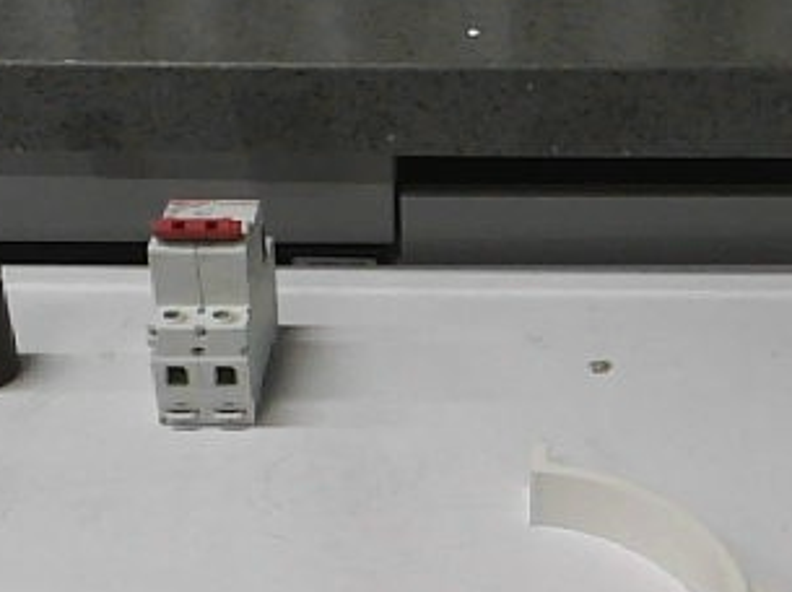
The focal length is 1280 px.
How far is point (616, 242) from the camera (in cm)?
58.0
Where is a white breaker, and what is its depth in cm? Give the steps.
Pixel: (214, 328)
Edges: (212, 201), (212, 424)
Apparent size = 424 - 201 = 223 px
Actual size ≈ 8.2 cm
Distance = focal length × actual size / apparent size = 1280 × 8.2 / 223 = 47.1 cm
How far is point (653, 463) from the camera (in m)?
0.449
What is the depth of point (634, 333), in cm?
52.8
